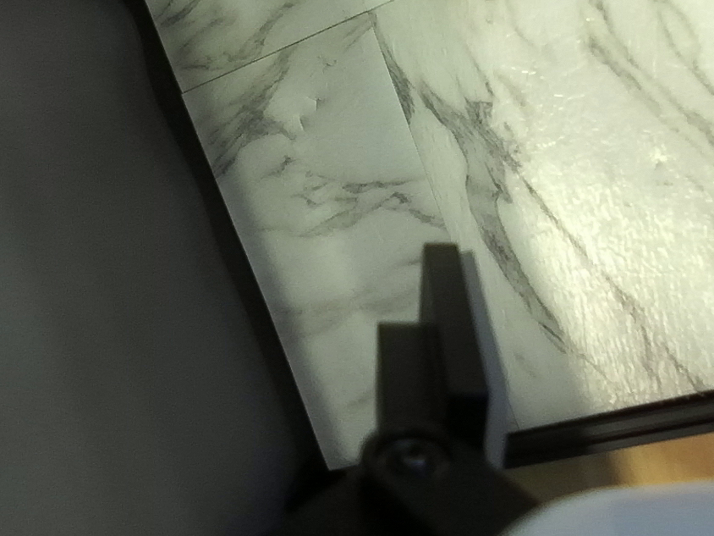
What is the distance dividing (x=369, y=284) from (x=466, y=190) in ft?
0.329

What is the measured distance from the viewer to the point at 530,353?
2.077ft

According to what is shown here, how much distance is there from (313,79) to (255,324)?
194 millimetres

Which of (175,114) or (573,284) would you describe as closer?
(573,284)

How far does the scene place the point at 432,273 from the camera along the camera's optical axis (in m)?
0.131

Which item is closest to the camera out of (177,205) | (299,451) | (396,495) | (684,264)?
(396,495)

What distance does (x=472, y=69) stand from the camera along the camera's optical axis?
1.959 ft

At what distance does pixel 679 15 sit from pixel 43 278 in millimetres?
407

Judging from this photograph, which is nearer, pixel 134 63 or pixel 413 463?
pixel 413 463

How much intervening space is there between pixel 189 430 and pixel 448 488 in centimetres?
53.7

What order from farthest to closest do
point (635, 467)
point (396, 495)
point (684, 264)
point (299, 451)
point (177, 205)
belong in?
1. point (299, 451)
2. point (177, 205)
3. point (635, 467)
4. point (684, 264)
5. point (396, 495)

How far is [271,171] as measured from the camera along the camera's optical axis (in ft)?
2.185

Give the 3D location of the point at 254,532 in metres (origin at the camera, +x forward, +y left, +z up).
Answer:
(0.641, 0.073, -0.186)

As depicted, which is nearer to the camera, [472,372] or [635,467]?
[472,372]

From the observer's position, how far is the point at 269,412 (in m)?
0.693

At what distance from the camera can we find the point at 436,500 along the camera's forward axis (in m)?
0.096

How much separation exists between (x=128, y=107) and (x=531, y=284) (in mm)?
309

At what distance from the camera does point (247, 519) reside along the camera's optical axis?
2.095 ft

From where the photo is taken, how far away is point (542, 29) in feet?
1.889

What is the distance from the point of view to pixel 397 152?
24.78 inches

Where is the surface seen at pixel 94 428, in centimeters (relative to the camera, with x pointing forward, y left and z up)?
(54.3, 15.7, -9.6)

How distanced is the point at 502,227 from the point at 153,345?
0.247m

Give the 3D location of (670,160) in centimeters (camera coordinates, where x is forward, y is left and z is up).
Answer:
(56.9, -19.3, 6.6)
